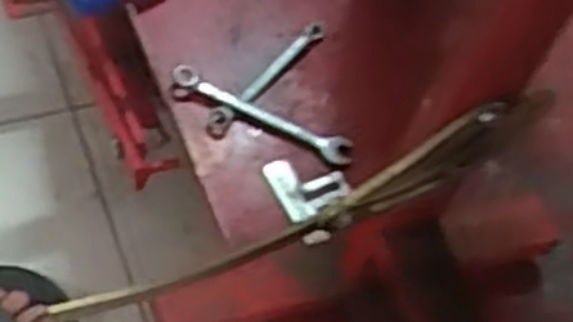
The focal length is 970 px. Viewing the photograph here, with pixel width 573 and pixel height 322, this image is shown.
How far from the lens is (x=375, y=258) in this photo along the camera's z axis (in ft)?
1.879

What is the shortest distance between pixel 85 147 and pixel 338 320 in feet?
1.155

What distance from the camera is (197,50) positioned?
74.2 cm

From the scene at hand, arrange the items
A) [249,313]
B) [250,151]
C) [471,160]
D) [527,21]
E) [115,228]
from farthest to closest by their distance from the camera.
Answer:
[115,228] → [250,151] → [249,313] → [471,160] → [527,21]

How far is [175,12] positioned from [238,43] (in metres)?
0.056

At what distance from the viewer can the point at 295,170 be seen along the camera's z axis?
716 mm

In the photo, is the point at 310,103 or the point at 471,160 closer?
the point at 471,160

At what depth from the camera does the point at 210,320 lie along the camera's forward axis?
612 mm

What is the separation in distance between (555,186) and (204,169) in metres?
0.256

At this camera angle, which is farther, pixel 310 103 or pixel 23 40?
pixel 23 40

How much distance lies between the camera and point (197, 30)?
2.489 ft

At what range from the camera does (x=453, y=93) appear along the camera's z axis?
1.531 feet

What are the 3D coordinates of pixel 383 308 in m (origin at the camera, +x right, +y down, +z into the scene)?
(0.063, 0.096, 0.640)

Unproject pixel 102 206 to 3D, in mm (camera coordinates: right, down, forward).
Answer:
(-167, 41, 865)

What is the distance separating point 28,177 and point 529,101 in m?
0.537

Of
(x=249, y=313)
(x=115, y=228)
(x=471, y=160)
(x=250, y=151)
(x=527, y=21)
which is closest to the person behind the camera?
(x=527, y=21)

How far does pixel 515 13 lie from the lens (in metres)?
0.423

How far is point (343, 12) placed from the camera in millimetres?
799

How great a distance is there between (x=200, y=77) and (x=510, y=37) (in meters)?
0.340

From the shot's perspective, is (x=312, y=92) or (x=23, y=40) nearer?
(x=312, y=92)

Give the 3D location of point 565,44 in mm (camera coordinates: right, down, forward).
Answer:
(206, -86, 739)

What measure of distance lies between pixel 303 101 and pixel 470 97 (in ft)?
0.953

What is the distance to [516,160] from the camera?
729mm
